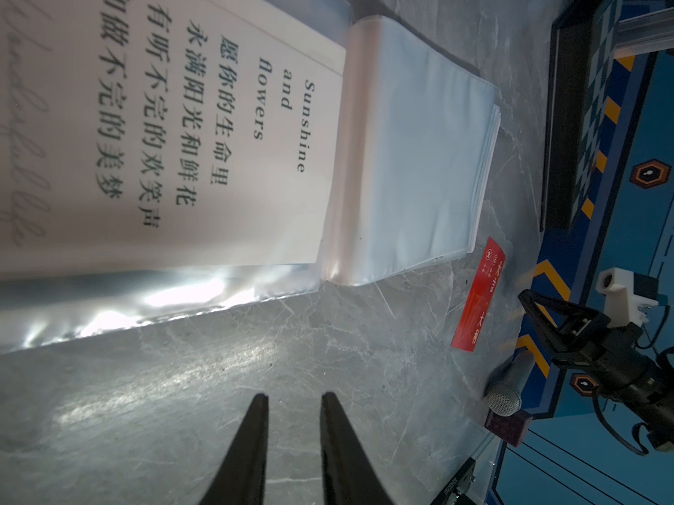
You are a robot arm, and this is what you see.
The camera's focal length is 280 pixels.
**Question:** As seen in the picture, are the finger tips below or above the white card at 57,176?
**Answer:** Below.

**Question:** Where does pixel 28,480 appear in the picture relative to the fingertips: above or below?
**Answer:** Below.

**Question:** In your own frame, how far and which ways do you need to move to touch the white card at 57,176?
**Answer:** Left 7.3 cm, up 6.8 cm and forward 2.4 cm.

